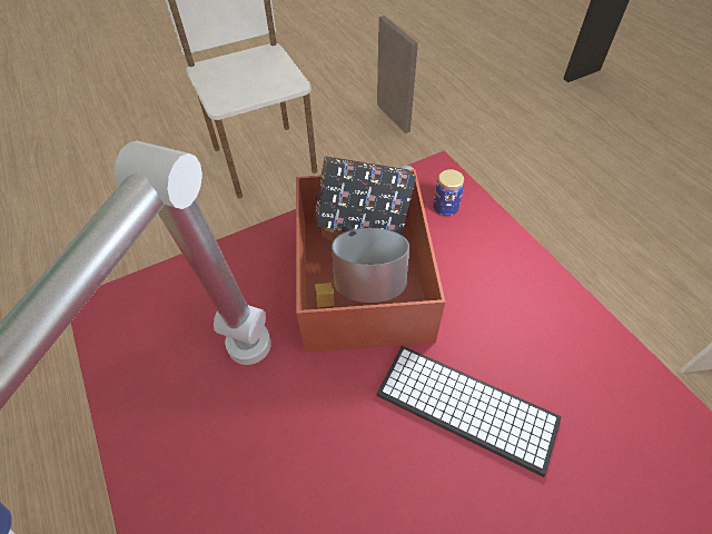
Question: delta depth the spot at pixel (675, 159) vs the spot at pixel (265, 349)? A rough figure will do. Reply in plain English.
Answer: 51 inches more distance.

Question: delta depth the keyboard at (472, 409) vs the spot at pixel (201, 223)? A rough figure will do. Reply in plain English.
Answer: 10 inches more distance.

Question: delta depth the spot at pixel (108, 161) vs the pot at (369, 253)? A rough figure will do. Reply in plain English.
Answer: 50 inches more distance.

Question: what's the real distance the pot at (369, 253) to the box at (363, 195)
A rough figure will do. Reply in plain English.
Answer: 6 inches or so.

